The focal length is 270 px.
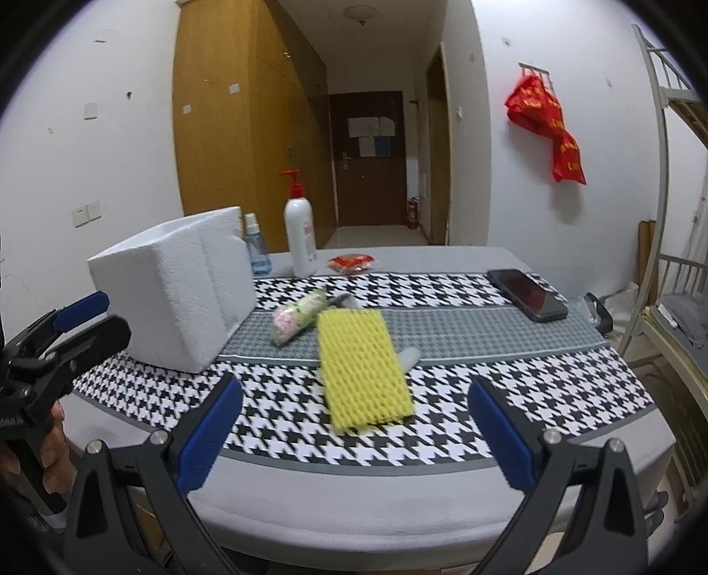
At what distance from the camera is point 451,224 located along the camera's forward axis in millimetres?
2037

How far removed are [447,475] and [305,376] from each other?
0.568 feet

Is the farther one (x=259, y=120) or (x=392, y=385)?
(x=259, y=120)

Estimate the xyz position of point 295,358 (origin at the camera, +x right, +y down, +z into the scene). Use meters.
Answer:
(-0.068, 0.067, 0.303)

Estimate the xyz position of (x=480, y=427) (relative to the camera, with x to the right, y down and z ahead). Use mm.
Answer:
(51, 51, 92)

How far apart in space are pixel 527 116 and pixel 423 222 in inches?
98.34

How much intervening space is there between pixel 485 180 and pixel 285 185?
4.554ft

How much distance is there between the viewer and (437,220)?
9.090 ft

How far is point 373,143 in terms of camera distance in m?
3.391

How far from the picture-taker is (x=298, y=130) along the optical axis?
80.30 inches

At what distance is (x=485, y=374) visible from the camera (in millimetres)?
254

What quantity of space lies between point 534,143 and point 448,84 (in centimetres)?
98.3

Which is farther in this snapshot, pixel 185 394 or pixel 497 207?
pixel 497 207

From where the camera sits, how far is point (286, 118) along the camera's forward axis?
172.5 cm

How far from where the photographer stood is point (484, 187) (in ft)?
4.152

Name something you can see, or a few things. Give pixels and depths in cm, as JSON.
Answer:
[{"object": "checked cloth", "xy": [508, 376], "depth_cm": 24.6}, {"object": "yellow sponge", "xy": [363, 369], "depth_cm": 23.0}]

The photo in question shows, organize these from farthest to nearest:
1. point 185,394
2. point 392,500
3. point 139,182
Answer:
point 139,182 → point 185,394 → point 392,500

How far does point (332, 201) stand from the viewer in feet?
11.930
